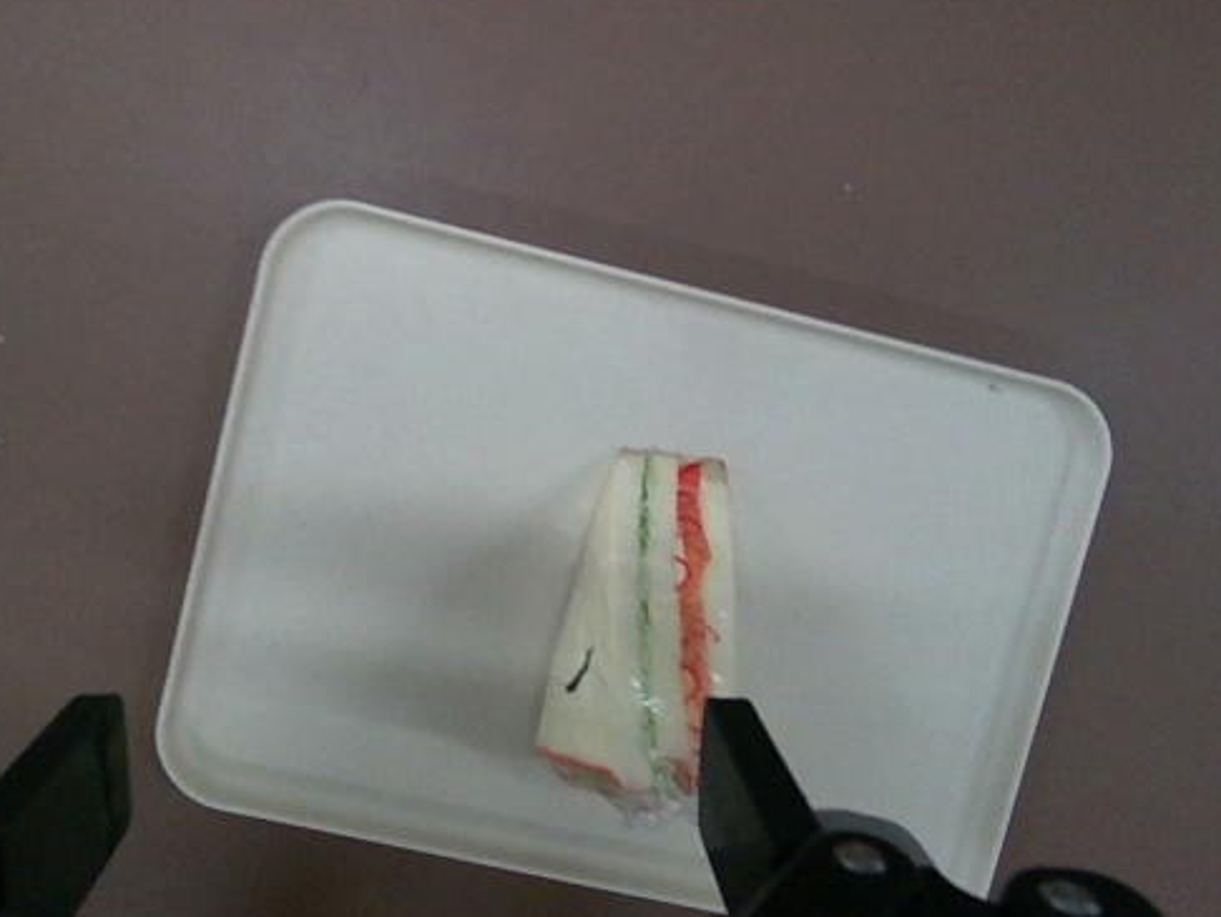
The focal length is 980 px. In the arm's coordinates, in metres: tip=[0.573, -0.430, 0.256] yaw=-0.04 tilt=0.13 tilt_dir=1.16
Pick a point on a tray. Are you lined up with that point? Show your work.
Tray: pixel (390, 511)
Where the gripper would land: (435, 490)
Offset right in the picture ≈ -0.019 m
Offset up in the picture ≈ -0.008 m
Picture right, in the arm's axes = (cos(yaw), sin(yaw)) = (cos(-0.04), sin(-0.04)) = (0.999, -0.040)
Picture up, in the arm's axes = (-sin(yaw), cos(yaw)) = (0.040, 0.999)
Move = offset right × picture right + offset up × picture up = -0.019 × (0.999, -0.040) + (-0.008) × (0.040, 0.999) = (-0.019, -0.007) m
Target = tip + move = (0.573, -0.430) + (-0.019, -0.007) = (0.554, -0.437) m
Distance to move = √((-0.019)² + (-0.007)²) = 0.02025 m
Lined up (within 0.02 m)? 0.02025 ≥ 0.02, so no
